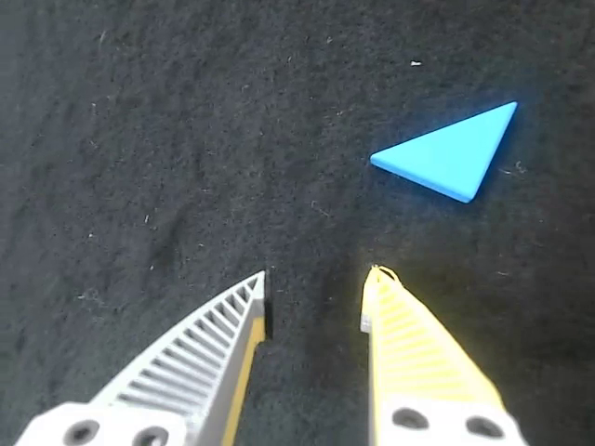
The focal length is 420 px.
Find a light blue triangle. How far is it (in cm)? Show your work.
Location: (447, 153)
Opposite edges: (442, 128), (469, 202)
Size in the image = √((469 - 442)² + (202 - 128)²) = 79 px
True size ≈ 2.5 cm
Distance from the camera = focal length · true size / size in the image = 420 · 2.5 / 79 = 13.3 cm
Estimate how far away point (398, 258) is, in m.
0.137
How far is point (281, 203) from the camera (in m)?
0.148
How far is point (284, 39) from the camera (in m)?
0.160
